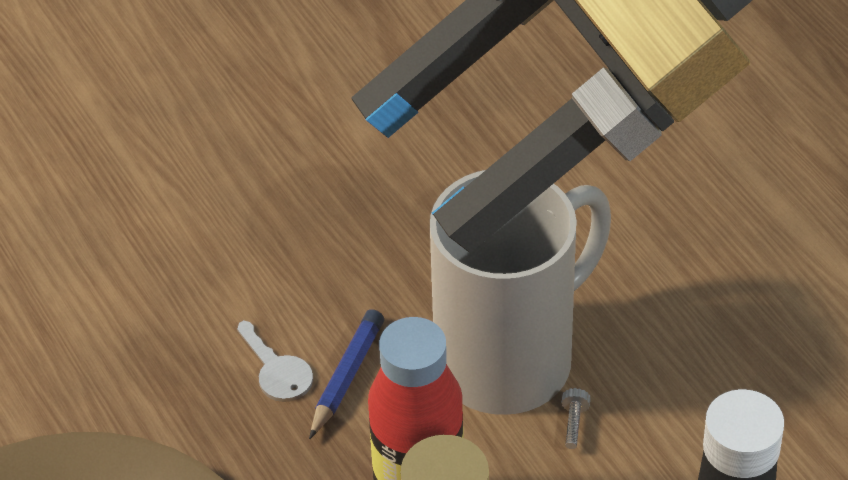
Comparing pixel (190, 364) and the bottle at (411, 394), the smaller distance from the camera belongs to the bottle at (411, 394).
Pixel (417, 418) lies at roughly 3.5ft from the camera.
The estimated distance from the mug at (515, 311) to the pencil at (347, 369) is 0.4ft.
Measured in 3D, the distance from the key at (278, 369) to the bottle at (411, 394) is 0.6ft.
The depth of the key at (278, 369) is 4.0ft.
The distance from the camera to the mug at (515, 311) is 3.8ft.
